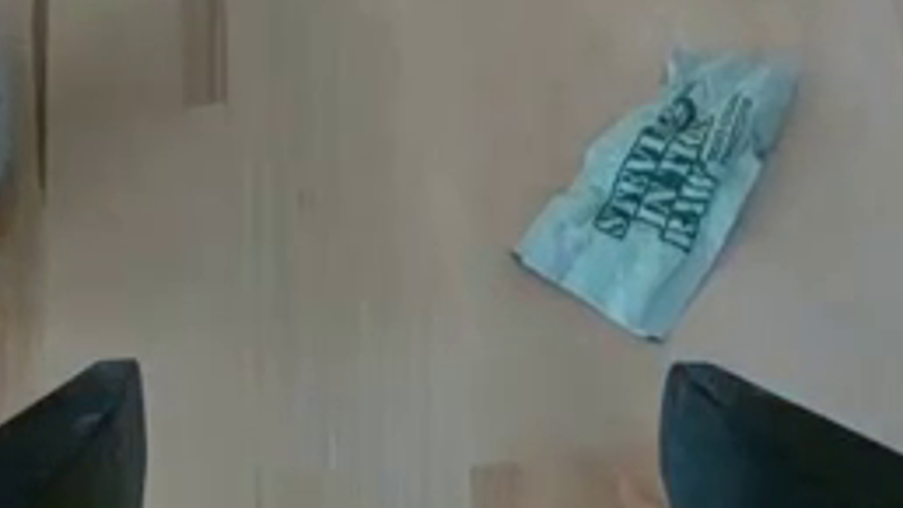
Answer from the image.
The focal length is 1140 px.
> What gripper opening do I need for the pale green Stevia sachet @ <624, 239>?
0.027 m
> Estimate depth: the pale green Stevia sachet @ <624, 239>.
0.206 m
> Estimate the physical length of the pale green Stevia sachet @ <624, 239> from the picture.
0.055 m
